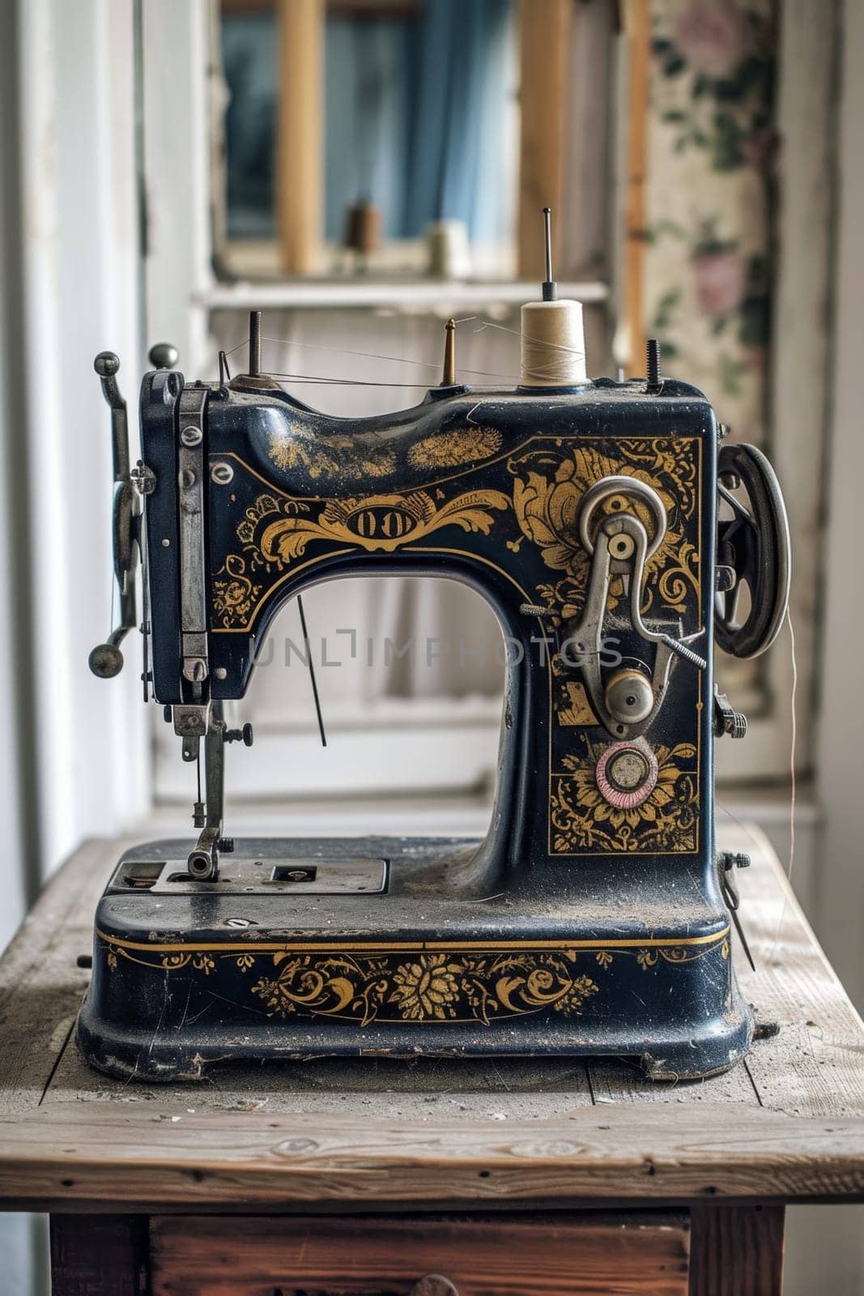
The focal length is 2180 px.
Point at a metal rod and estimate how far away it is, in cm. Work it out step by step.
Pixel: (548, 280)
Edges: (546, 207), (550, 301)
Span in pixels = √((550 - 546)² + (301 - 207)²) = 94 px
Physical span ≈ 4.6 cm
Distance = focal length × physical span / span in pixels = 2180 × 4.6 / 94 = 106.7 cm
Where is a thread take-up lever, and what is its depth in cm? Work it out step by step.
Pixel: (122, 522)
Edges: (112, 351), (117, 673)
Span in pixels = √((117 - 112)² + (673 - 351)²) = 322 px
Physical span ≈ 15.7 cm
Distance = focal length × physical span / span in pixels = 2180 × 15.7 / 322 = 106.3 cm
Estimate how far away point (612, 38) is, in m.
1.522
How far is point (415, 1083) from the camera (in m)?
1.049
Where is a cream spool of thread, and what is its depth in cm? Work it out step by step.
Pixel: (553, 345)
Edges: (552, 302), (553, 386)
Span in pixels = √((553 - 552)² + (386 - 302)²) = 84 px
Physical span ≈ 4.2 cm
Distance = focal length × physical span / span in pixels = 2180 × 4.2 / 84 = 109.0 cm
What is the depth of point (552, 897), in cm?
107.9
